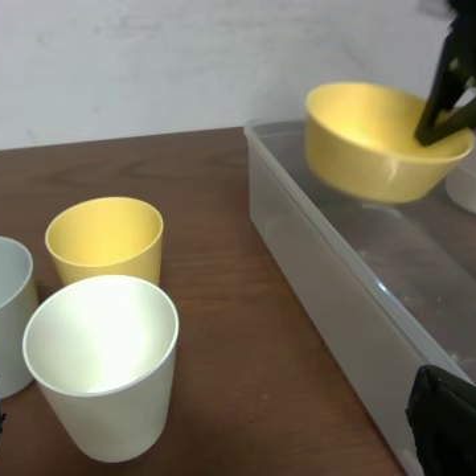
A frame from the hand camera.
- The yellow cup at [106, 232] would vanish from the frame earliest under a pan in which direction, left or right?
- Right.
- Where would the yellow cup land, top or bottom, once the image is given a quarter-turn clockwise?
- Top.
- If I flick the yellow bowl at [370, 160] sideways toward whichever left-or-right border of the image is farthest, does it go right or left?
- Left.
